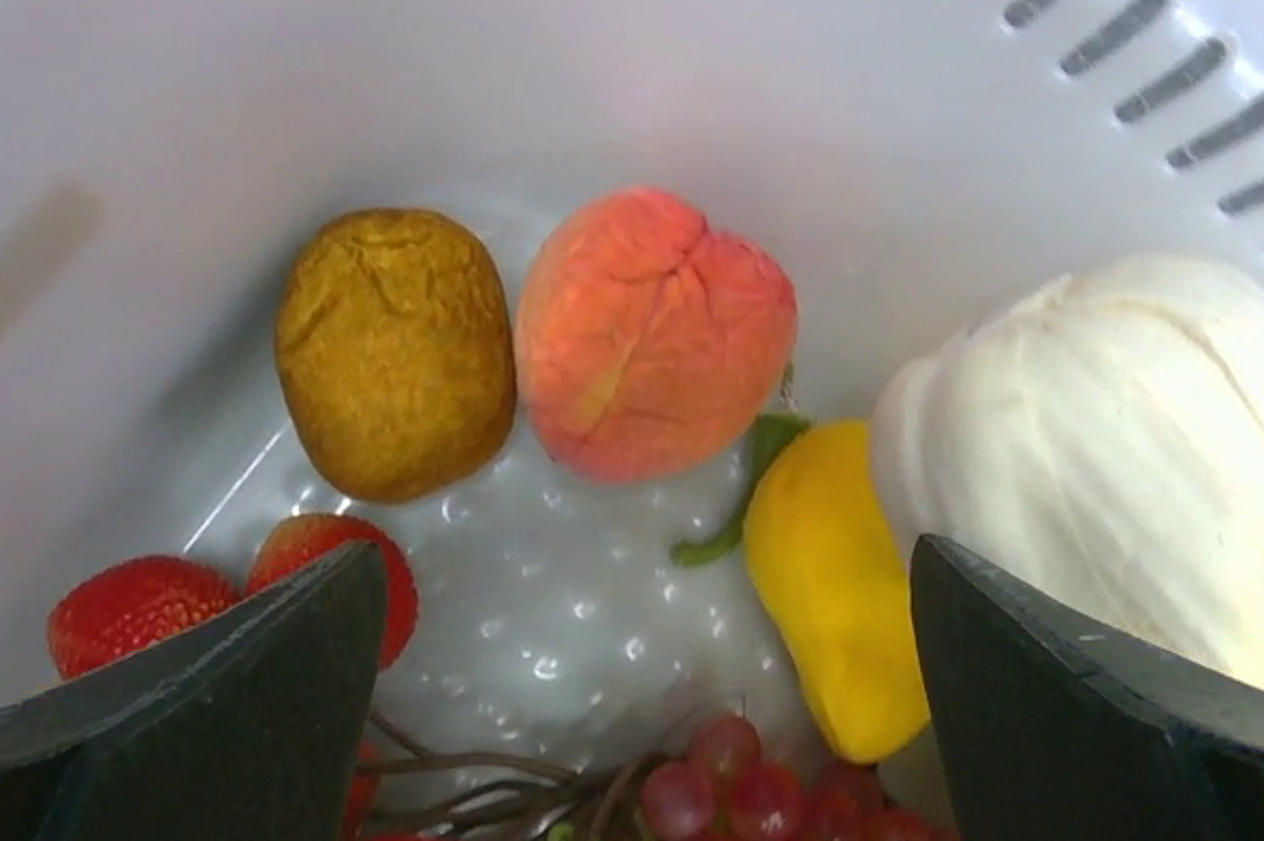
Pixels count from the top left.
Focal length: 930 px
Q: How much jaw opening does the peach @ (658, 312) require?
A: 6 cm
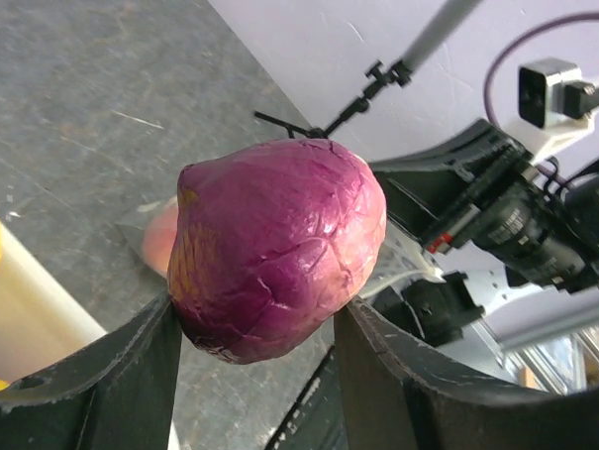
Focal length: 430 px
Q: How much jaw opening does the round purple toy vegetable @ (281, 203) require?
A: 6 cm
